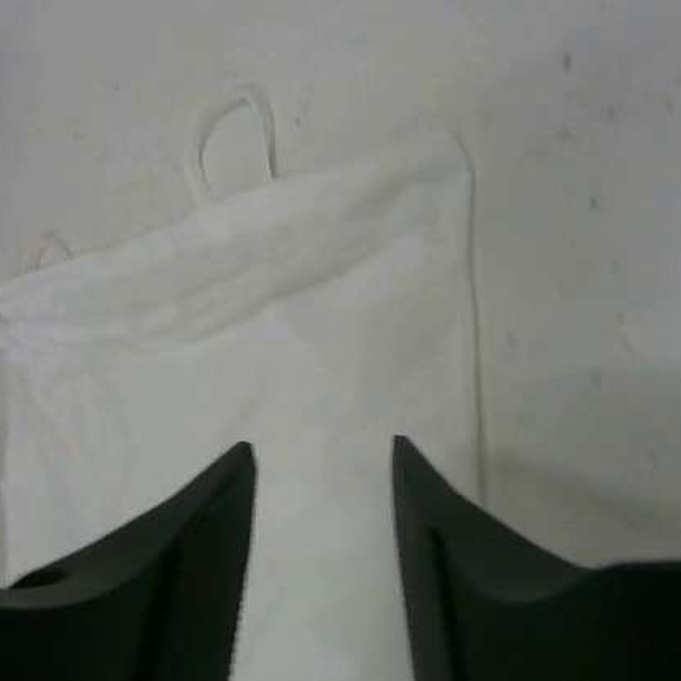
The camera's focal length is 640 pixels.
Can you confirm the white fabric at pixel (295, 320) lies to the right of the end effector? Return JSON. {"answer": false}
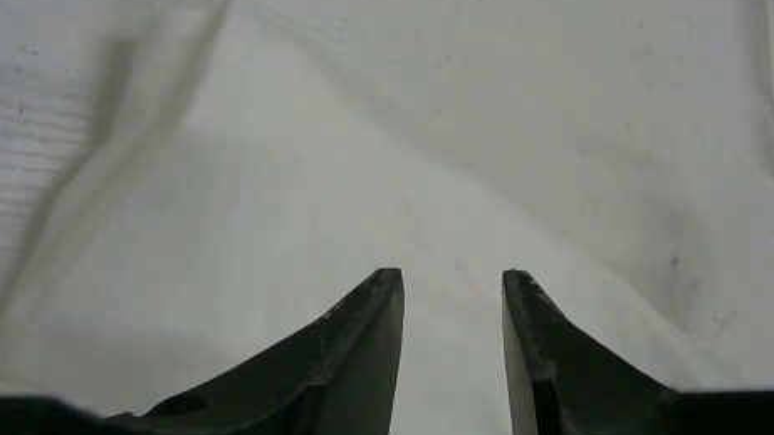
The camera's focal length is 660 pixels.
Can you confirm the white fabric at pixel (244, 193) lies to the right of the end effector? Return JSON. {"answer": false}
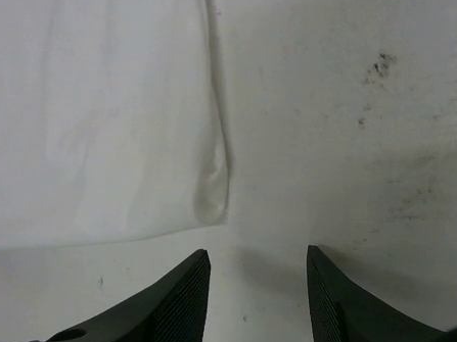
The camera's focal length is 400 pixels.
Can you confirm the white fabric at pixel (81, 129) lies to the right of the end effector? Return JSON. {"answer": false}
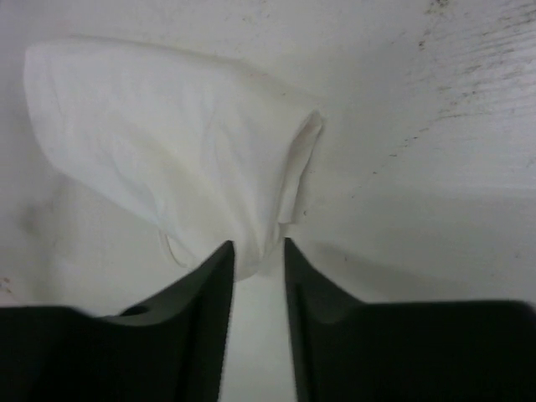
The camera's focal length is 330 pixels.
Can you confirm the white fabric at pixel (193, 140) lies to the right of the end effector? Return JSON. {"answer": false}
